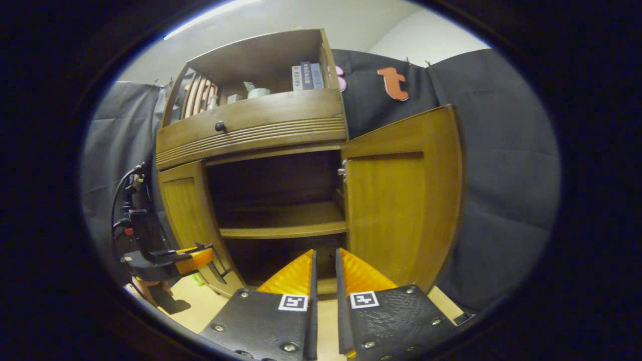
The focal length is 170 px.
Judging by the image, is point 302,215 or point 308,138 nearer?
point 308,138

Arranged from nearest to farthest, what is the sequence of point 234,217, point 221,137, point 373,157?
point 373,157, point 221,137, point 234,217

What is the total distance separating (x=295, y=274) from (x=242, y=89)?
872mm

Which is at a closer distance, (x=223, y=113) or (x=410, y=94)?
(x=223, y=113)

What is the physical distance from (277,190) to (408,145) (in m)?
0.641

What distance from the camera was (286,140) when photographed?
0.322m

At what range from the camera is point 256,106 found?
12.06 inches

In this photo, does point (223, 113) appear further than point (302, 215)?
No

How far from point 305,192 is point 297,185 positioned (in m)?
0.052

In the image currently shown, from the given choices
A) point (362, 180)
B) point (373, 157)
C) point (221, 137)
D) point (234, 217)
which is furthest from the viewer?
point (234, 217)

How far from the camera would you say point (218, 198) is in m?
0.684

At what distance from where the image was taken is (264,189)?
2.284ft

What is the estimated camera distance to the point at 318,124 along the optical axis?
0.323 m

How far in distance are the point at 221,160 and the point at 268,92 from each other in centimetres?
32.2

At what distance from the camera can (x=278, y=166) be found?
687 mm

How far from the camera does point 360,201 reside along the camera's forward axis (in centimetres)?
27.9

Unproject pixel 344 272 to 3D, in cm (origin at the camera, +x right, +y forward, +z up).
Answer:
(1.6, 9.4, -6.8)

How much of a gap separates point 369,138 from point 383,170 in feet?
0.188

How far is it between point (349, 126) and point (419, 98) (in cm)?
52.6

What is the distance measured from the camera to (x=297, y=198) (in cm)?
70.9

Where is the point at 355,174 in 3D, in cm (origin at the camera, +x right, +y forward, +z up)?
(6.1, 29.0, 2.0)

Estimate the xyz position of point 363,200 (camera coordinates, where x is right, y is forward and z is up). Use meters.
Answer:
(0.071, 0.266, -0.031)

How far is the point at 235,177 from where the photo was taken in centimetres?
68.0
